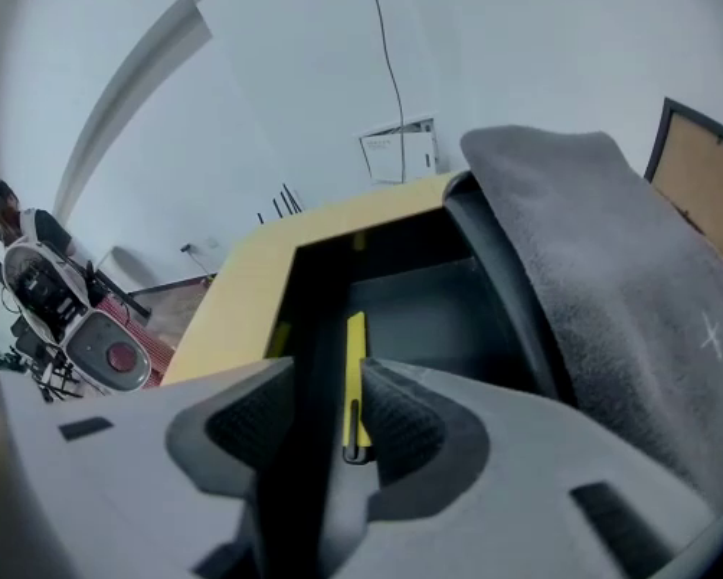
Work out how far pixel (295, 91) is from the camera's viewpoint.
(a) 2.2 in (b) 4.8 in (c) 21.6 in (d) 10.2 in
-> c
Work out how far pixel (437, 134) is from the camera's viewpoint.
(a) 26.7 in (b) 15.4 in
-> a
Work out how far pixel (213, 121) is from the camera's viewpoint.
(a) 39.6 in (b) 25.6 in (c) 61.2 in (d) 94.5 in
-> b
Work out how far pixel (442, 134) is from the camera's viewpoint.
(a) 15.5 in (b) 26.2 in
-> b
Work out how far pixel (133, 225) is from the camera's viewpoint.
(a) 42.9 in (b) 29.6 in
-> a
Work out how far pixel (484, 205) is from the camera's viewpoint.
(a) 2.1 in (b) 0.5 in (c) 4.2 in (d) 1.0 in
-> c
